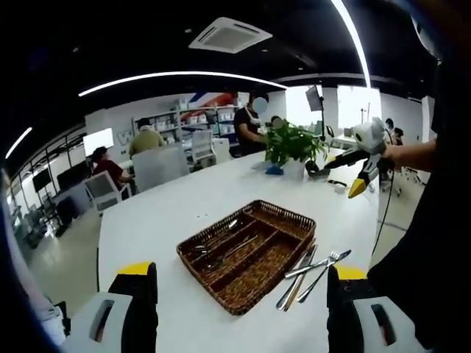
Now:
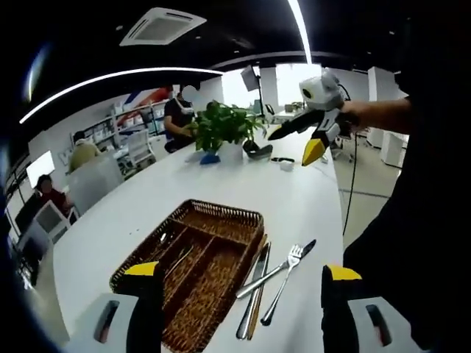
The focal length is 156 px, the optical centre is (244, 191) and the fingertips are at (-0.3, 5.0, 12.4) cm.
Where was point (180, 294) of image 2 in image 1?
[241, 267]
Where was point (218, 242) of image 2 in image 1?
[280, 235]
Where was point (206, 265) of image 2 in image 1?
[265, 250]
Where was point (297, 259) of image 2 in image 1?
[334, 260]
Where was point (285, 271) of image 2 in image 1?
[323, 267]
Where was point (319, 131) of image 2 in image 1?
[364, 172]
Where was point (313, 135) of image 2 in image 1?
[359, 175]
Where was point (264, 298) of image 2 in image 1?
[304, 282]
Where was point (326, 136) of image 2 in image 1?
[368, 178]
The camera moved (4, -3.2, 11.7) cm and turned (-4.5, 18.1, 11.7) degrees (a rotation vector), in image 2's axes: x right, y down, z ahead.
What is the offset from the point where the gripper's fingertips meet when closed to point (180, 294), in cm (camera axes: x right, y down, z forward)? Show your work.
Same point in image 1: (241, 267)
Lens distortion: too large to triangulate
Estimated depth ≈ 23.4 cm
Right of the camera ≈ -12.3 cm
Down from the camera ≈ 19.8 cm
Offset = (right, down, depth) − fingertips = (-12.3, 19.8, 23.4) − (-0.3, 5.0, 12.4) = (-12.0, 14.8, 11.0) cm
Between the fingers? no
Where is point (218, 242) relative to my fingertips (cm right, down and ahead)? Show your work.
Same point in image 1: (280, 235)
Lens distortion: small
Without the rotation = (280, 235) rotated by (4.5, -18.1, -11.7) degrees = (237, 218)
Shift in y = 218 − 242 = -24 px
Pixels from centre = 218 − 191 = 27 px
Depth = (focal length × move down − pixels from centre × move ahead) ÷ shift = (156 × (-3.2) − 27 × 11.7) ÷ (-24) = (-499.2 − 315.9) ÷ (-24) = -815.1 ÷ (-24) = 34.0 cm
Right of the camera ≈ -5.9 cm
Down from the camera ≈ 11.6 cm
Offset = (right, down, depth) − fingertips = (-5.9, 11.6, 34.0) − (-0.3, 5.0, 12.4) = (-5.6, 6.6, 21.6) cm
Between the fingers? no
